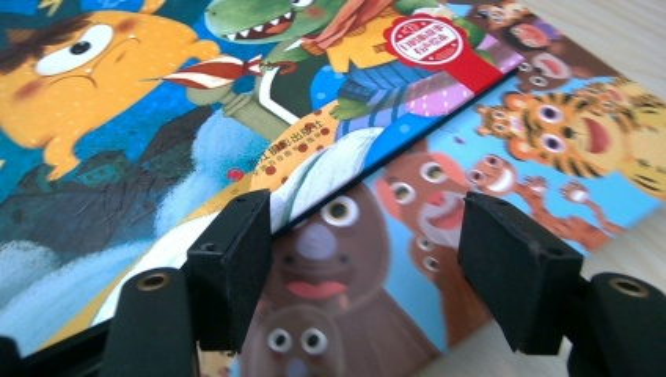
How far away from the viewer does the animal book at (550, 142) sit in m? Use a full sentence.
Along the camera's viewing axis, the animal book at (550, 142) is 0.128 m out.
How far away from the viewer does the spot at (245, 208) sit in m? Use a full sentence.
Along the camera's viewing axis, the spot at (245, 208) is 0.082 m out.
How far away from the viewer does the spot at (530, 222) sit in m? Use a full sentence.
Along the camera's viewing axis, the spot at (530, 222) is 0.073 m out.
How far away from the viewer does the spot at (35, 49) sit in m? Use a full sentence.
Along the camera's viewing axis, the spot at (35, 49) is 0.150 m out.
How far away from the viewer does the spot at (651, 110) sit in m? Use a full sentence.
Along the camera's viewing axis, the spot at (651, 110) is 0.136 m out.
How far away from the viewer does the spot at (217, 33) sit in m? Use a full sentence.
Along the camera's viewing axis, the spot at (217, 33) is 0.153 m out.
